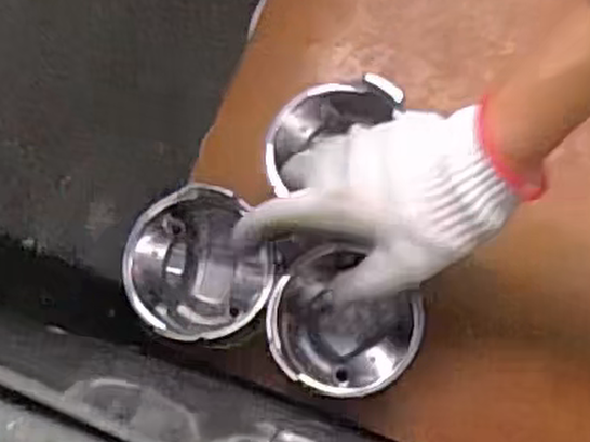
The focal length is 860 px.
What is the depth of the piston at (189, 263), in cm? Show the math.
Edge pixels: (195, 183), (194, 344)
Physical size ~ 9.9 cm
Apparent size = sqrt((195 - 194)**2 + (344 - 183)**2) = 161 px
Depth = focal length * physical size / apparent size = 860 * 9.9 / 161 = 52.9 cm
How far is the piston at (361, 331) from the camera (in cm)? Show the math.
Edge pixels: (264, 319), (425, 319)
Physical size ~ 9.9 cm
Apparent size = 425 - 264 = 161 px
Depth = focal length * physical size / apparent size = 860 * 9.9 / 161 = 52.9 cm
